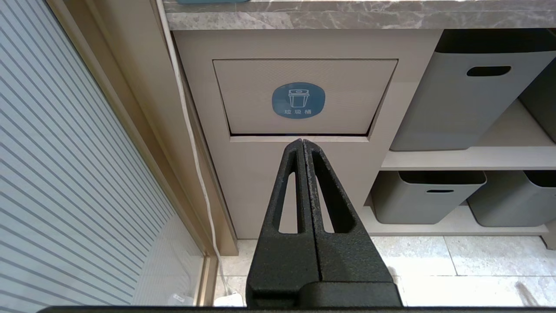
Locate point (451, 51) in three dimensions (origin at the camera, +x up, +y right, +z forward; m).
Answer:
(0.193, 0.309, 0.499)

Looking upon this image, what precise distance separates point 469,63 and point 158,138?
58.7 centimetres

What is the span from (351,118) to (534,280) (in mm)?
967

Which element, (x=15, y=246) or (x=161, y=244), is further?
(x=161, y=244)

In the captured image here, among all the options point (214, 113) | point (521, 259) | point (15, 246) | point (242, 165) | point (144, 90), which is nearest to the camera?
point (15, 246)

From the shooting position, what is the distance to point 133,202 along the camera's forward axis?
19.10 inches

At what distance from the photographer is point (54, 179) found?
0.319 metres

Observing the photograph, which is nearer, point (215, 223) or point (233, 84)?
point (233, 84)

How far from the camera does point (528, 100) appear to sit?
824 mm

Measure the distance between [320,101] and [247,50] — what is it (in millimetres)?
174

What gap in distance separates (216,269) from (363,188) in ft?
1.922

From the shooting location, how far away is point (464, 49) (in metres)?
0.498

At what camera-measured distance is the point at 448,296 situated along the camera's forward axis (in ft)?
3.079

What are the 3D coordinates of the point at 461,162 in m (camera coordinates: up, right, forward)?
(-0.008, 0.475, 0.724)

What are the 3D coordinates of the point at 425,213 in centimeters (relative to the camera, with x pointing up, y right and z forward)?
(-18.5, 51.4, 97.4)

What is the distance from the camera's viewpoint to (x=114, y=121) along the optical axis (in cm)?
41.9

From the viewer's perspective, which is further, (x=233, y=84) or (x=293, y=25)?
(x=233, y=84)

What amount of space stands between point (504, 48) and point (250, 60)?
17.82 inches

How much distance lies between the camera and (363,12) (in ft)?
1.186

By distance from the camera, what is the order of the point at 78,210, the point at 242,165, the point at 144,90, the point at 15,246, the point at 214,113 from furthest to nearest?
1. the point at 242,165
2. the point at 214,113
3. the point at 144,90
4. the point at 78,210
5. the point at 15,246

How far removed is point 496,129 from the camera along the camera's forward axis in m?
0.791

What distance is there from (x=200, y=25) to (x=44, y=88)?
19.3 cm

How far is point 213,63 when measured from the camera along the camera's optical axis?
465 millimetres
